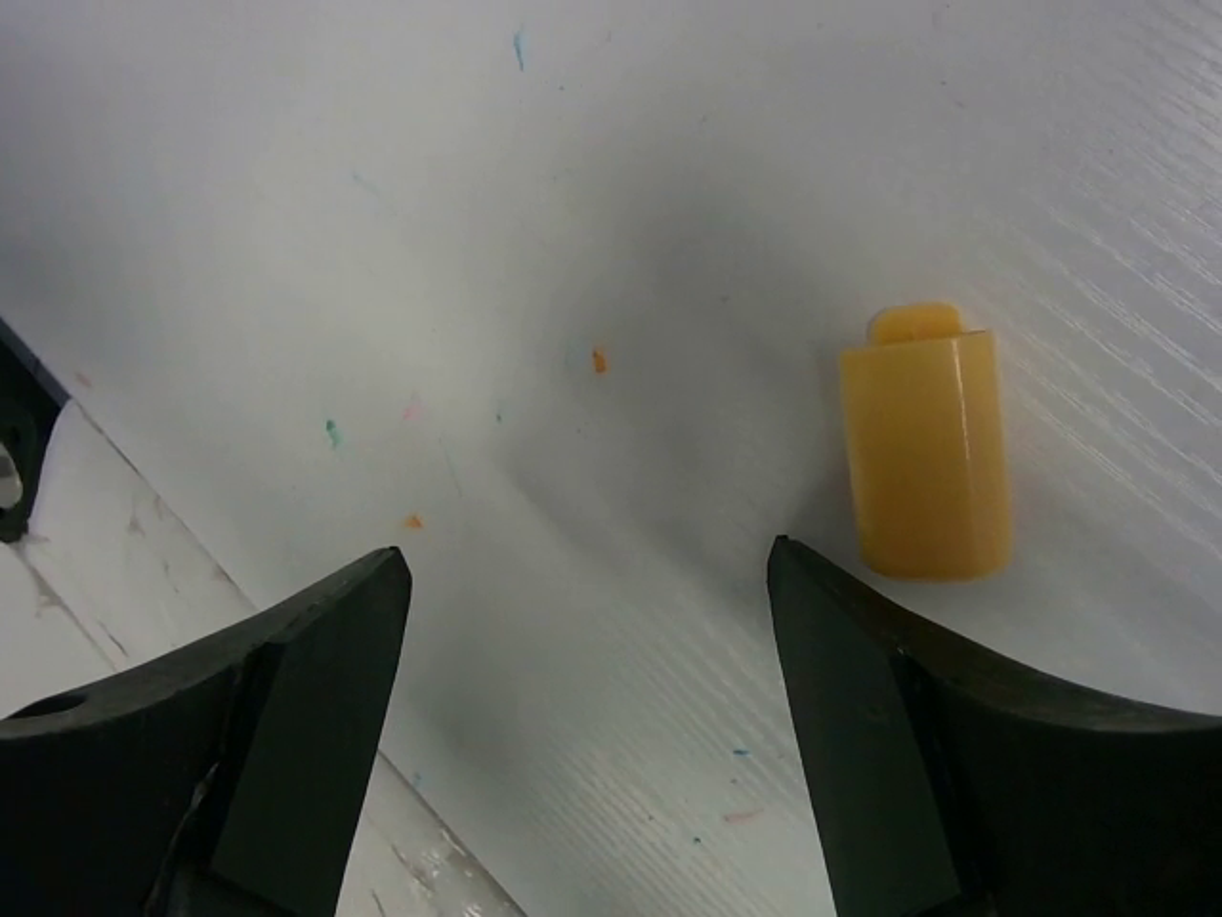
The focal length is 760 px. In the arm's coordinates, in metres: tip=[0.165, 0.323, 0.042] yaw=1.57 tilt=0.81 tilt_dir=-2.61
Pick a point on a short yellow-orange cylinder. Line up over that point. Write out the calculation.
Short yellow-orange cylinder: at (919, 390)
Spot straight below the gripper: (632, 536)
Error right in the image: about 0.059 m
Error up in the image: about 0.036 m
Image right, in the arm's axes = (cos(yaw), sin(yaw)) = (cos(1.57), sin(1.57)) = (0.001, 1.000)
Image up, in the arm's axes = (-sin(yaw), cos(yaw)) = (-1.000, 0.001)
Move = error right * image right + error up * image up = 0.059 * (0.001, 1.000) + 0.036 * (-1.000, 0.001) = (-0.036, 0.059) m
New position = tip + move = (0.165, 0.323) + (-0.036, 0.059) = (0.129, 0.382) m
Length of the move = sqrt((-0.036)^2 + 0.059^2) = 0.069 m
Lined up to begin with (within 0.02 m)? 0.069 >= 0.02, so no
